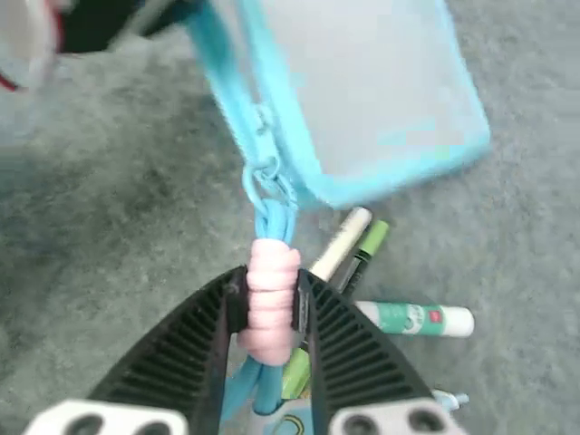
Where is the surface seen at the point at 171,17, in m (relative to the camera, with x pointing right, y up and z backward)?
(-0.047, 0.074, -0.152)

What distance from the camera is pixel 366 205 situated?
0.28 metres

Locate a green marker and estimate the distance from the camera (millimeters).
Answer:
[367,247], 274 millimeters

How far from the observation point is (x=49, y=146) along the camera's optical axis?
23.9 centimetres

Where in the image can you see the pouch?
[362,91]

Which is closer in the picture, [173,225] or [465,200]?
[173,225]

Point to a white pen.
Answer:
[340,243]

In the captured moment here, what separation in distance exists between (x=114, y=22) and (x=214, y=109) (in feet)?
0.45

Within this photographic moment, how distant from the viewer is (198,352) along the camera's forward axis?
0.09 m

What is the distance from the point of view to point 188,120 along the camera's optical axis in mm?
259

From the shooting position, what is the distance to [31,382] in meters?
0.22

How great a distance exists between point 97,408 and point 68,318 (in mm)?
186

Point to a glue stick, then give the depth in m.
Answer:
(414, 319), 0.266 m

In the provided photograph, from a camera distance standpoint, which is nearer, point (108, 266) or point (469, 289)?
point (108, 266)

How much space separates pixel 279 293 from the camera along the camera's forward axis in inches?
5.14

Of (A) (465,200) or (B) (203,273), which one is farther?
(A) (465,200)

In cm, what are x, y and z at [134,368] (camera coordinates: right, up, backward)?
(-3.5, -3.2, -8.6)

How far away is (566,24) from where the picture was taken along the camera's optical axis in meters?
0.35

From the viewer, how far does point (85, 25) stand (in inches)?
4.90

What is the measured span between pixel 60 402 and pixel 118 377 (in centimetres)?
18.4

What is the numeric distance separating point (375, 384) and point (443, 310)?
208 millimetres

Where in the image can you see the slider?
(264,173)
